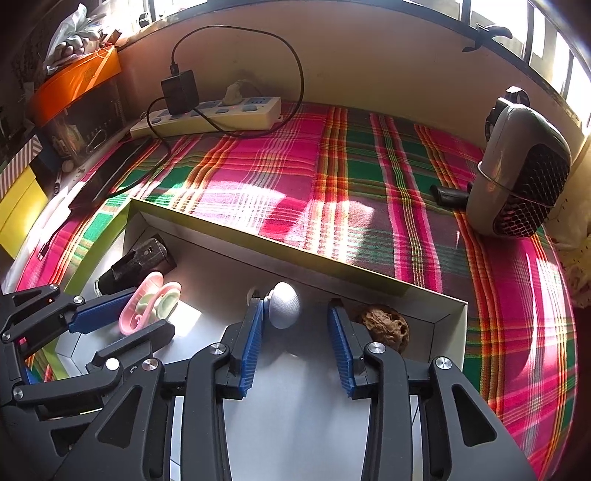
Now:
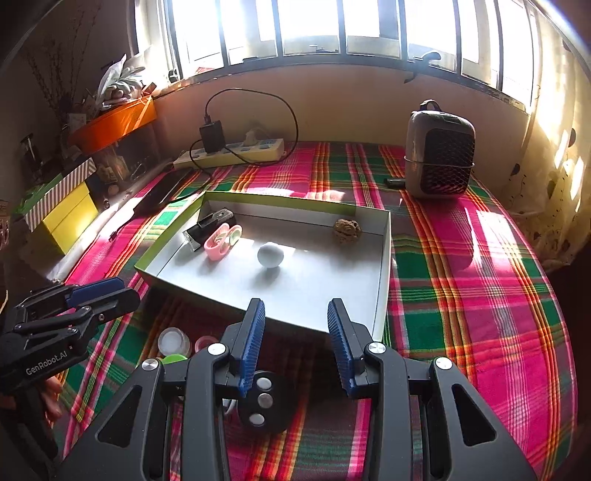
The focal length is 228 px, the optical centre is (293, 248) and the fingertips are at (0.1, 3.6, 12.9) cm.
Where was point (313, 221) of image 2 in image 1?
[316, 282]
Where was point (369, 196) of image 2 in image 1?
[413, 221]
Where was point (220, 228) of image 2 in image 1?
[146, 281]
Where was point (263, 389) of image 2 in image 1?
out of view
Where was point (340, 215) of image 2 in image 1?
[371, 291]
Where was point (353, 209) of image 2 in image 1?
[401, 287]
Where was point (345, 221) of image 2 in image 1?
[388, 318]
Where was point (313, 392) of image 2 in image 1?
out of view
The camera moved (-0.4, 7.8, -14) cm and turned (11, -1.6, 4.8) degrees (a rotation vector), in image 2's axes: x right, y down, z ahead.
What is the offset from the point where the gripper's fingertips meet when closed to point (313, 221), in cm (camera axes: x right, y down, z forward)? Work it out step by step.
Match in image 1: (316, 282)
Lens distortion: small
Without the rotation = (316, 282) rotated by (-11, 1.6, -4.8) degrees = (329, 326)
Shift in y = 326 - 221 = 105 px
Pixels from centre = 326 - 248 = 78 px
Depth = (focal length × move down - pixels from centre × move ahead) / shift = (228 × 7.8 - 78 × (-14)) / 105 = (1778.4 - (-1092)) / 105 = 2870.4 / 105 = 27.3 cm
Right of the camera = (x - centre x) × depth / focal length = (313 - 293) × 27.3 / 228 = 2.4 cm
Down from the camera = (y - centre y) × depth / focal length = (221 - 248) × 27.3 / 228 = -3.2 cm
From the fingertips = (right, down, depth) - fingertips = (2.4, -3.2, 27.3) - (0.1, 3.6, 12.9) = (2.3, -6.8, 14.4) cm
Is that point where the fingertips would close? no
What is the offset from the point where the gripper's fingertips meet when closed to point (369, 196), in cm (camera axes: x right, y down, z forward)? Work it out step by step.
Match in image 1: (413, 221)
Lens distortion: significant, but it mostly cancels in the depth
Without the rotation = (413, 221) rotated by (-11, 1.6, -4.8) degrees = (419, 255)
Shift in y = 255 - 196 = 59 px
Pixels from centre = 255 - 248 = 7 px
Depth = (focal length × move down - pixels from centre × move ahead) / shift = (228 × 7.8 - 7 × (-14)) / 59 = (1778.4 - (-98)) / 59 = 1876.4 / 59 = 31.8 cm
Right of the camera ≈ 11.3 cm
Down from the camera ≈ -7.7 cm
From the fingertips = (right, down, depth) - fingertips = (11.3, -7.7, 31.8) - (0.1, 3.6, 12.9) = (11.2, -11.3, 18.9) cm
Is that point where the fingertips would close? no
